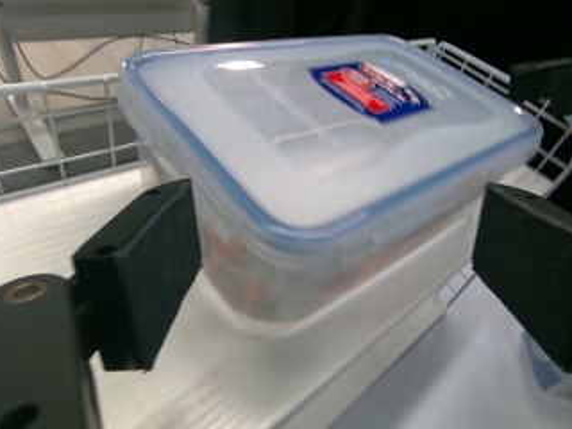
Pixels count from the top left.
Less than 7cm between the lens and the surface at 156,143? Write 1 for yes and 0 for no.
Answer: 0
Which is nearer to us in this shot, the container seen at 326,168 or the surface at 199,47?
Answer: container seen at 326,168
Nearer to camera: the surface at 283,167, or the surface at 185,20?
Answer: surface at 283,167
distance from camera to the surface at 202,283 (cm)? No need to be exact.
Answer: 17
Estimate the camera's range to the surface at 537,215. Measure in cm. No need to be exact.
Answer: 9
Tell me the distance from the viewpoint to the surface at 281,299. Measure in cm. No need to be exact.
Answer: 14
What's the distance between the surface at 202,283 and the container seen at 326,168 (cm)? No need to be exact.
Answer: 8
How far would I have to move to get from the surface at 283,167 to the surface at 281,299 in a straight line (cm)? No need to be exact.
Answer: 5
